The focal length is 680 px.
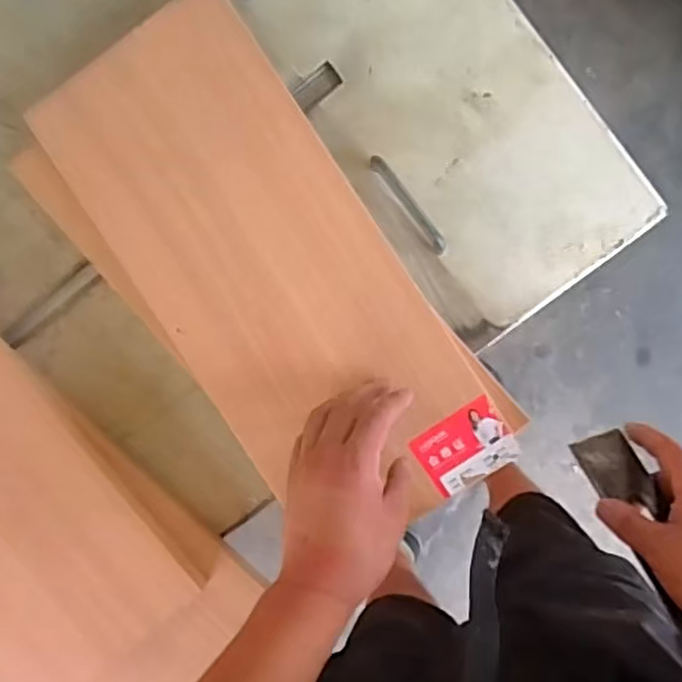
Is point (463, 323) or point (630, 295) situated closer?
point (463, 323)

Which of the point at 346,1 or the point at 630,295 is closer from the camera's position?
the point at 346,1

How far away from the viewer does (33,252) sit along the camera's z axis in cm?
58.3

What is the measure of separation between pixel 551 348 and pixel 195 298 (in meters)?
0.852

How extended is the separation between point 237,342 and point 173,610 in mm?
232

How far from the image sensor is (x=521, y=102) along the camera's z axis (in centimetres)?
53.9

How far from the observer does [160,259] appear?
1.765 feet

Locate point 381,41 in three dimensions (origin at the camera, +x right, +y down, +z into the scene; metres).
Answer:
(0.033, -0.242, 0.546)

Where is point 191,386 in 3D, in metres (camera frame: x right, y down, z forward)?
(-0.125, 0.038, 0.568)

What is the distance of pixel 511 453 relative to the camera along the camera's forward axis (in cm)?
53.5

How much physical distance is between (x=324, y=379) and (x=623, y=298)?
0.846 metres

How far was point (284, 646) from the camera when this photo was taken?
401 mm

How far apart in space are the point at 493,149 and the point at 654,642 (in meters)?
0.398

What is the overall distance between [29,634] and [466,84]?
59.5 cm

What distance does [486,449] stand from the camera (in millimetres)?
530

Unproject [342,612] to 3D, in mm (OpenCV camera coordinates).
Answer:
(1, 169, 421)

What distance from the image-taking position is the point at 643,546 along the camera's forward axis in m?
0.433

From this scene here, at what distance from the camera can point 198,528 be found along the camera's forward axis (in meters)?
0.588

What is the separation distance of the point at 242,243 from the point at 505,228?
0.214 meters

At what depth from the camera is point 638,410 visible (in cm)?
120.6

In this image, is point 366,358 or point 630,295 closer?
point 366,358
